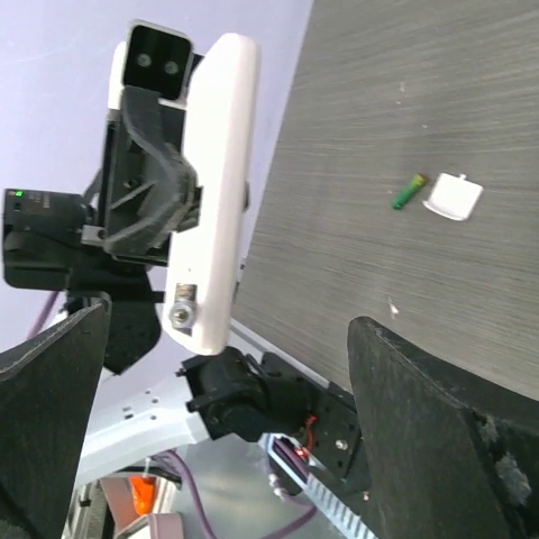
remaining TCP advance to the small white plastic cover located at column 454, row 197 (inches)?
9.9 in.
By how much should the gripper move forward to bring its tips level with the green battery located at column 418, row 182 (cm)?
28.8 cm.
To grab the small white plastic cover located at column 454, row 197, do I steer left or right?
Right.
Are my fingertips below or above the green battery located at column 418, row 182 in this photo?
Below.
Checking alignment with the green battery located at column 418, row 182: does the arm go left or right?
Right.
